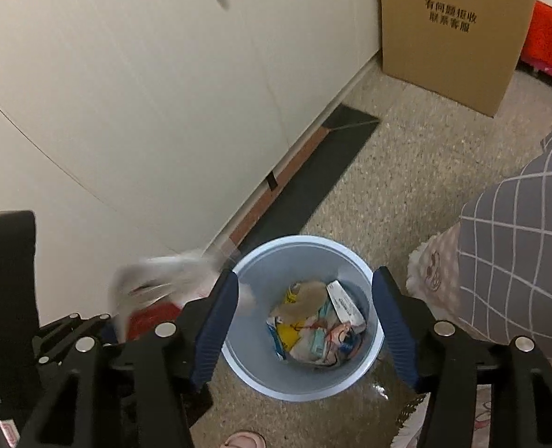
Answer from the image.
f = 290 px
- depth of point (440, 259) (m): 0.329
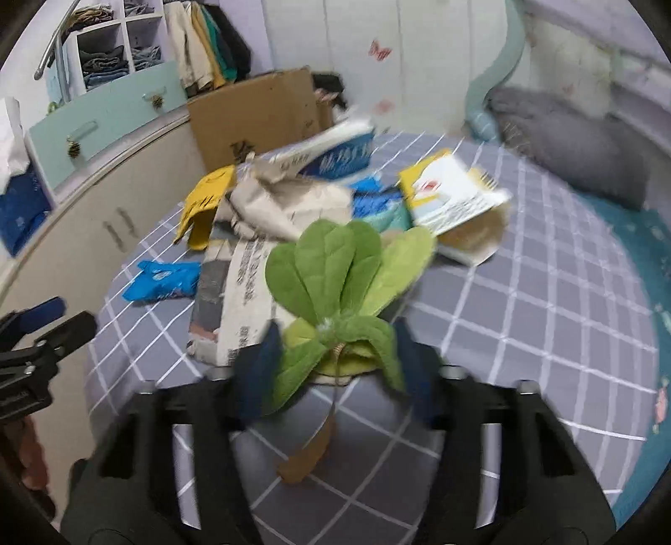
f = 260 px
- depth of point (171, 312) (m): 0.172
